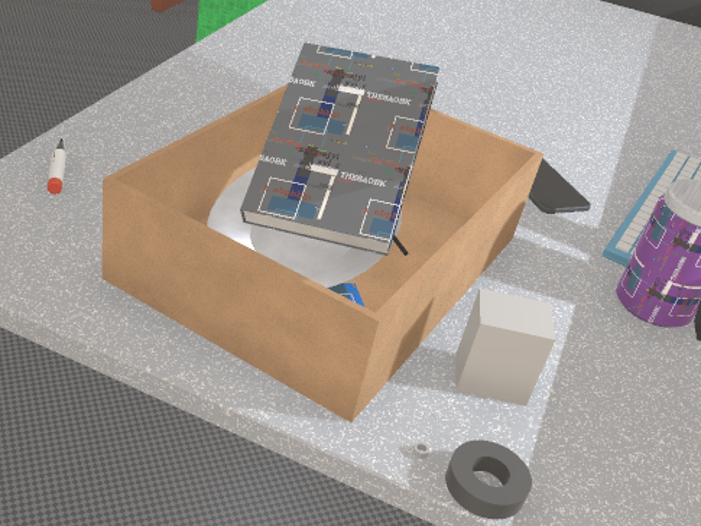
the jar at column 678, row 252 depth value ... 906mm
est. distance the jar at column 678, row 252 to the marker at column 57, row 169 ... 691mm
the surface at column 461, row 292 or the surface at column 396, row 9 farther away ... The surface at column 396, row 9
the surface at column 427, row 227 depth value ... 1036mm
